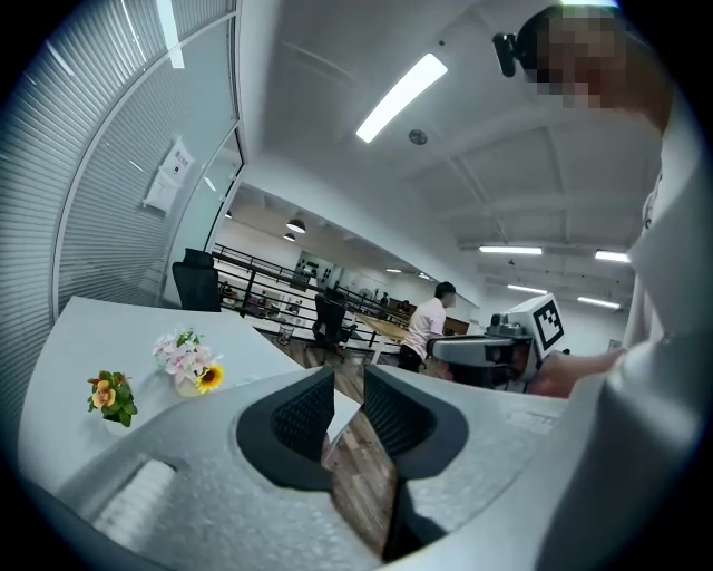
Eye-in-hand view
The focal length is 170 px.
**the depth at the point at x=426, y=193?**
Around 3.22 m.

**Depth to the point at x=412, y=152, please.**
2.33 m, roughly.

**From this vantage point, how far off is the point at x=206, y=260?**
Roughly 1.33 m from the viewpoint.

